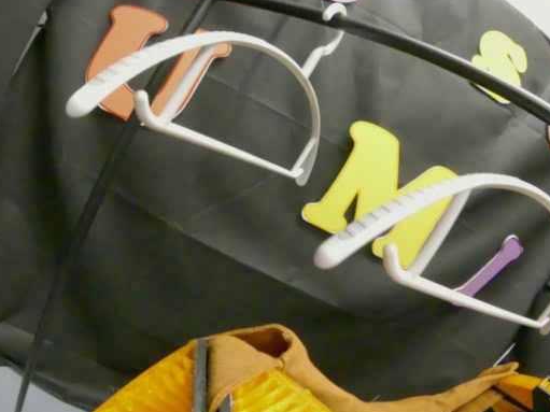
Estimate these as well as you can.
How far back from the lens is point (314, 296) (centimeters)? 74.0 cm.
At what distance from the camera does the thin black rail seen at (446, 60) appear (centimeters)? 22.5 cm.
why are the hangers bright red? they're not red, they're white
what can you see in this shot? there are white hangers, colourful letters, black bars, dark fabric and an orange-brown garment.
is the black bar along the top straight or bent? it bends in a gentle curve.
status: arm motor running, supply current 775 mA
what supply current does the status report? the status reports a supply current of 775 mA.
